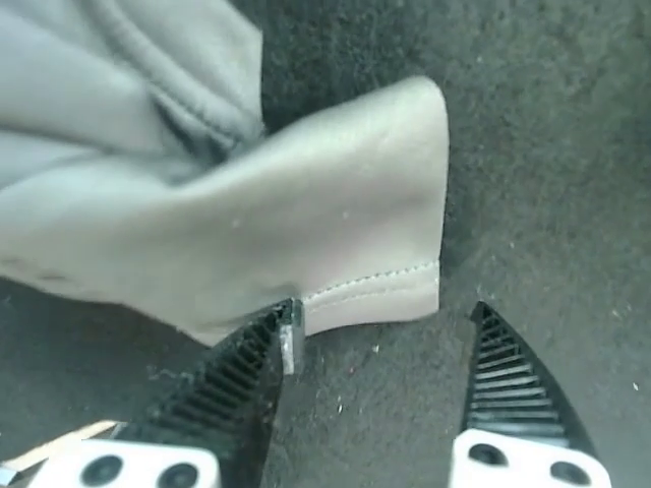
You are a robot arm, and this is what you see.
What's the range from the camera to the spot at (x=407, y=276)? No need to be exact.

About 13 cm

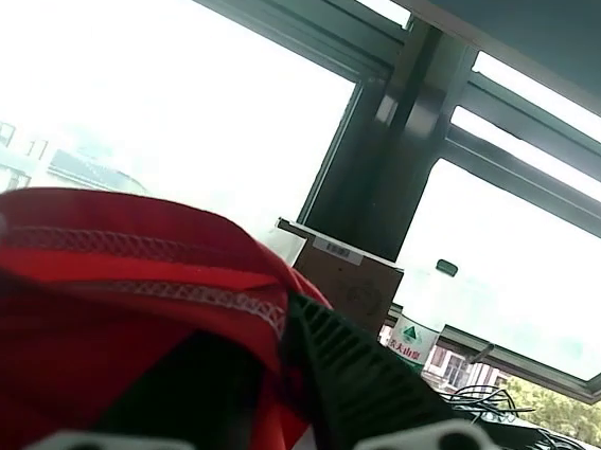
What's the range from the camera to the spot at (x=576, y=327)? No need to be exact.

About 86 cm

